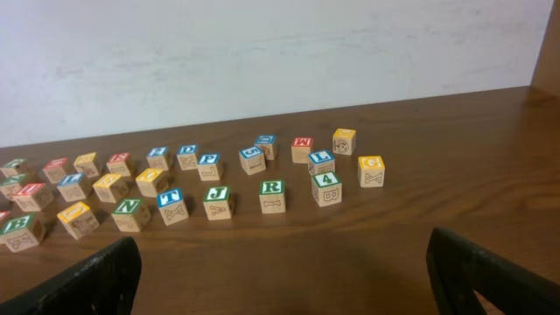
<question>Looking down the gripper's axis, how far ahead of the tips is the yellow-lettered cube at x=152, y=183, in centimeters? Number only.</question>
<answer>27.3</answer>
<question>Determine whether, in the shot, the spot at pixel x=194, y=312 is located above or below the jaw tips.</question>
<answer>below</answer>
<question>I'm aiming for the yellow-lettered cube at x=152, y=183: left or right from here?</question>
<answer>left</answer>
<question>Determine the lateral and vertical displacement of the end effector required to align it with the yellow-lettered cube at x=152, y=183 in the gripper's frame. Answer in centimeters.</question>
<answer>left: 17.6, down: 12.8</answer>
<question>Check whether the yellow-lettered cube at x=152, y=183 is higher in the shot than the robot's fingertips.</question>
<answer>yes</answer>
